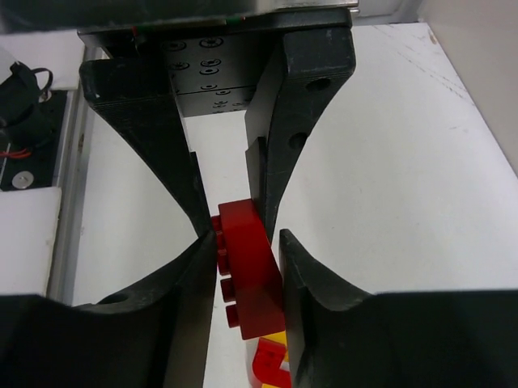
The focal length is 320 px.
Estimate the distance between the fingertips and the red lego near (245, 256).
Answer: 0.4in.
